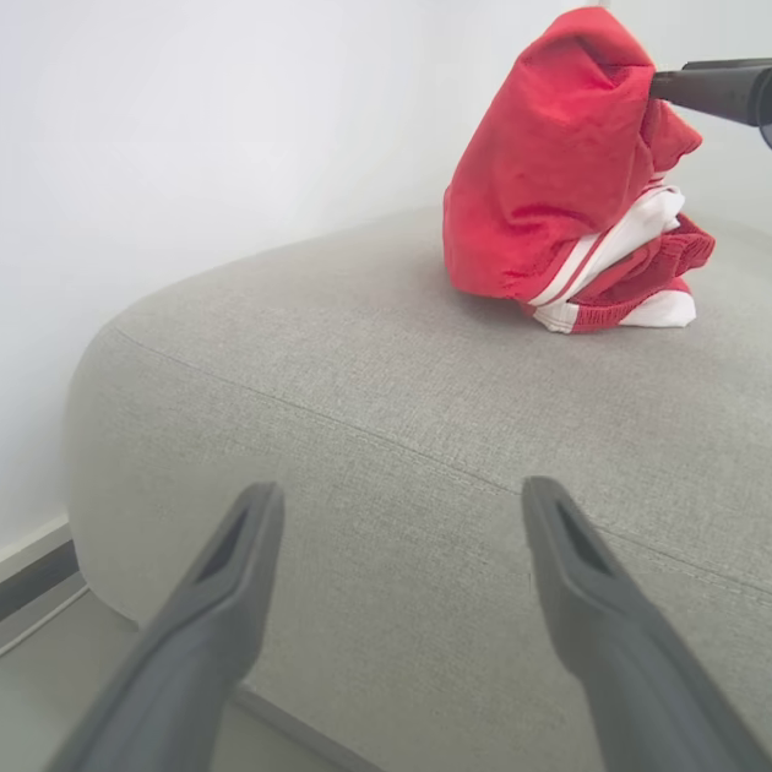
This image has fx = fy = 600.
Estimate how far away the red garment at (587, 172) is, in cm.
37.1
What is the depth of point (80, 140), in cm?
49.6
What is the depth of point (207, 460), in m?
0.363
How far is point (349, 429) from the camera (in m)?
0.343
